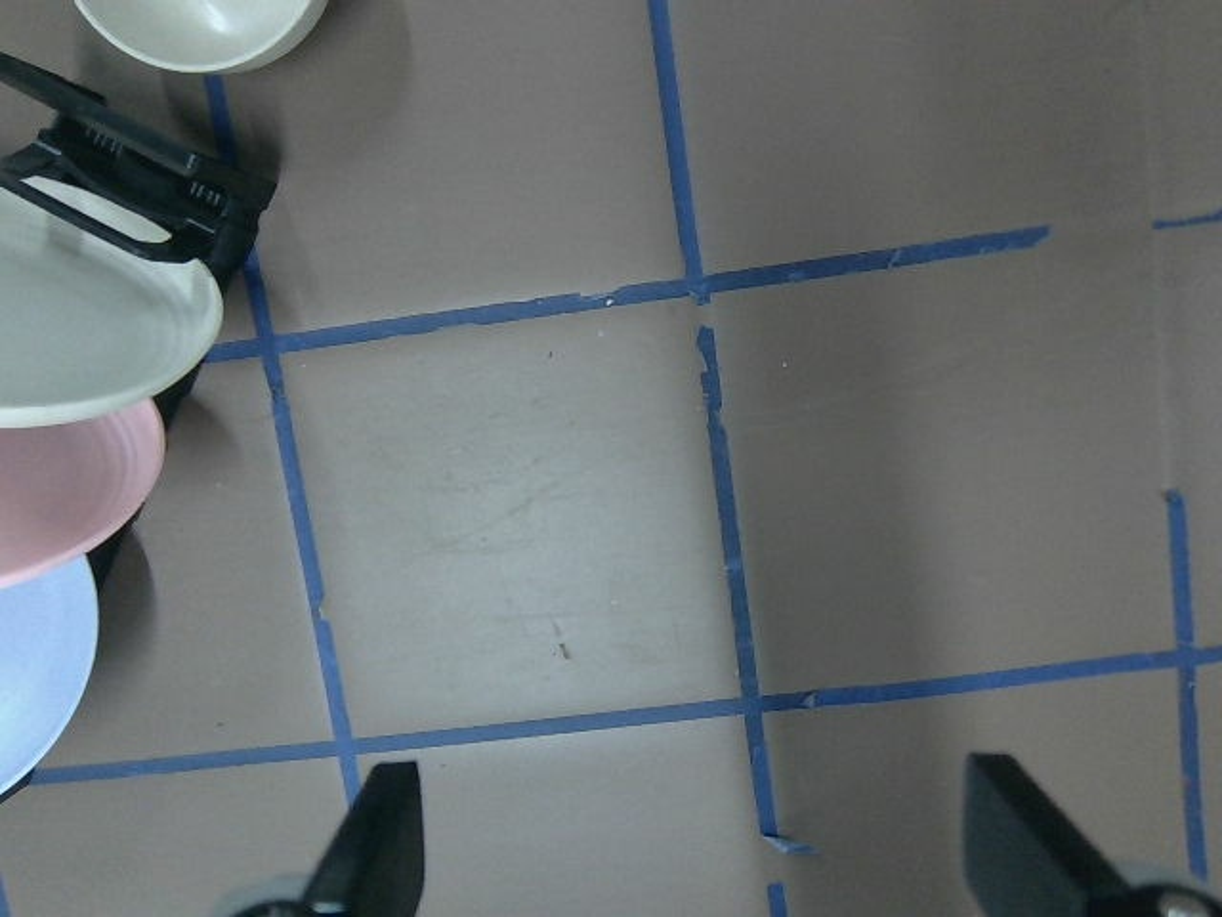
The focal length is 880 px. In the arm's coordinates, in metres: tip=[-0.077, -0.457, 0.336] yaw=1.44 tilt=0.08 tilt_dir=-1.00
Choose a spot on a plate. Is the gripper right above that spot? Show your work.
Plate: at (79, 478)
Where the gripper would land: (673, 469)
Error right in the image ≈ -0.276 m
Error up in the image ≈ 0.013 m
Image right, in the arm's axes = (cos(yaw), sin(yaw)) = (cos(1.44), sin(1.44)) = (0.130, 0.991)
Image up, in the arm's axes = (-sin(yaw), cos(yaw)) = (-0.991, 0.130)
Move = error right × image right + error up × image up = -0.276 × (0.130, 0.991) + 0.013 × (-0.991, 0.130) = (-0.049, -0.272) m
Target = tip + move = (-0.077, -0.457) + (-0.049, -0.272) = (-0.126, -0.729) m
Distance to move = √((-0.049)² + (-0.272)²) = 0.276 m
Lined up (within 0.02 m)? 0.276 ≥ 0.02, so no
